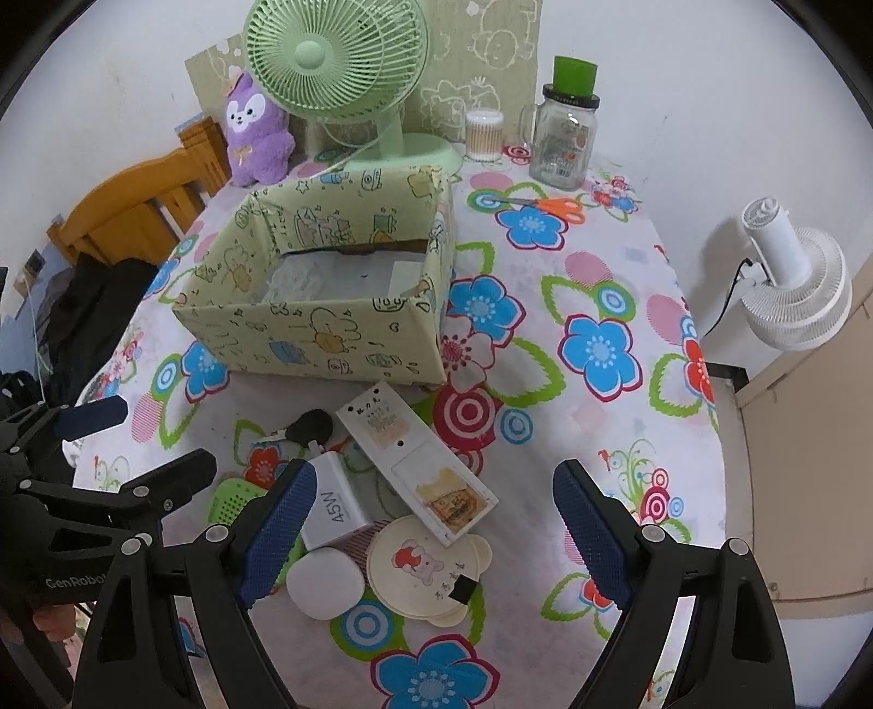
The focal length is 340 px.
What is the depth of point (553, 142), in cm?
32.3
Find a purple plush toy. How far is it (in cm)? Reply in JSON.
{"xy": [257, 137], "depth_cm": 36.9}
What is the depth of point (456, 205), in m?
0.37
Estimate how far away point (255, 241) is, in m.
0.28
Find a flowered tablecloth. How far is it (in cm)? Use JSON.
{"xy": [573, 306], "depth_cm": 28.7}
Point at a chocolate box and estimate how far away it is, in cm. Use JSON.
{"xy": [415, 464], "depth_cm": 20.5}
